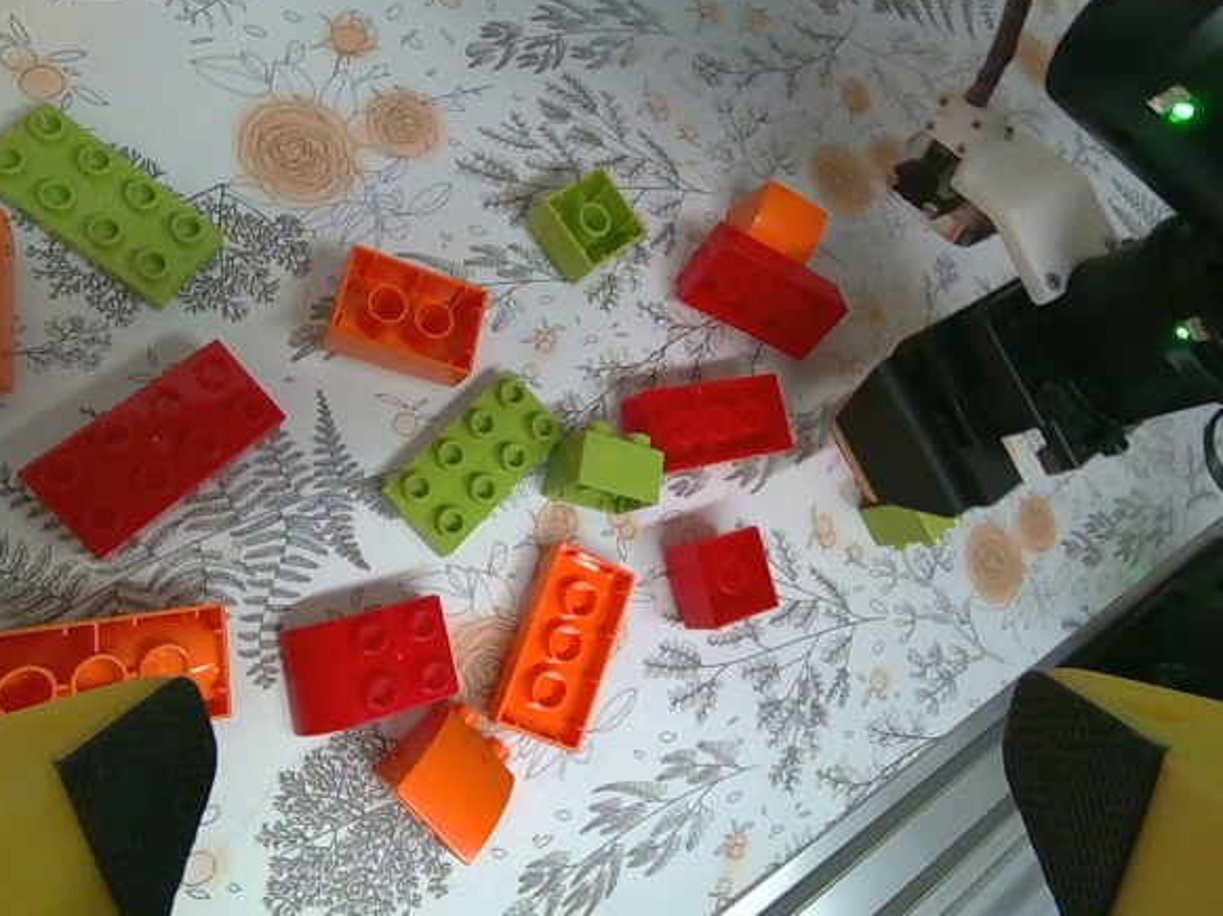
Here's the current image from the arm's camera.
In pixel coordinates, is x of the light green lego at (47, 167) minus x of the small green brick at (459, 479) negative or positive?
negative

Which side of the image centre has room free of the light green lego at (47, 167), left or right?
right

